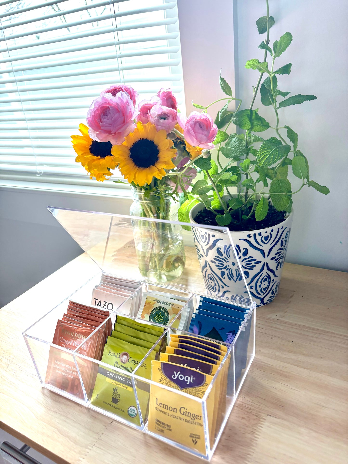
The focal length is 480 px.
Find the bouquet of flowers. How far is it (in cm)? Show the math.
Pixel: (148, 165)
Opposite edges: (127, 86), (174, 278)
Size in the image = √((174 − 127)² + (278 − 86)²) = 198 px
Actual size ≈ 27.2 cm
Depth = focal length × actual size / size in the image = 480 × 27.2 / 198 = 65.9 cm
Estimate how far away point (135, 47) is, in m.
0.914
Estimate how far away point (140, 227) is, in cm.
68.4
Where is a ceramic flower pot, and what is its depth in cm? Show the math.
Pixel: (250, 257)
Opposite edges: (197, 253), (283, 263)
Size in the image = √((283 − 197)² + (263 − 253)²) = 87 px
Actual size ≈ 12.4 cm
Depth = focal length × actual size / size in the image = 480 × 12.4 / 87 = 68.4 cm
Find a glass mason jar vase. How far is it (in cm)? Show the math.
Pixel: (158, 237)
Opposite edges: (149, 193), (165, 282)
Size in the image = √((165 − 149)² + (282 − 193)²) = 90 px
Actual size ≈ 14.0 cm
Depth = focal length × actual size / size in the image = 480 × 14.0 / 90 = 74.7 cm
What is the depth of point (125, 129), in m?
0.629
